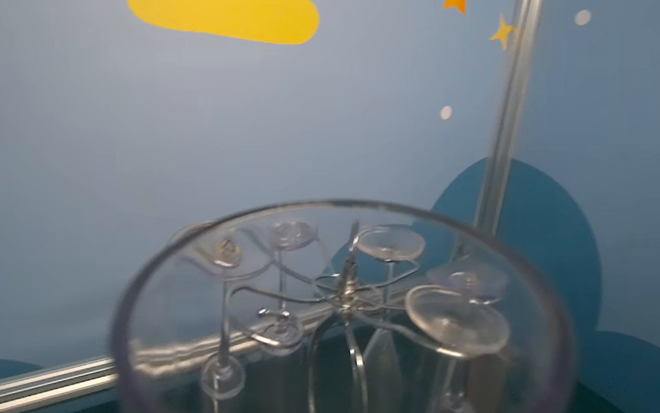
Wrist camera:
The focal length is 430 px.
The spot at pixel (634, 320) sits 0.740m from the camera.
Between the spot at pixel (150, 30) and the spot at pixel (614, 136), the one that lies farther from the camera is the spot at pixel (614, 136).
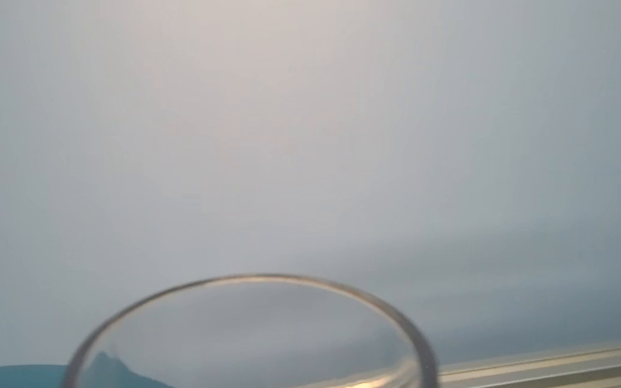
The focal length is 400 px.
The spot at pixel (100, 179) sits 0.241m from the camera.
Between the spot at pixel (541, 288) and the spot at pixel (455, 91), the one that lies farther from the camera is the spot at pixel (541, 288).
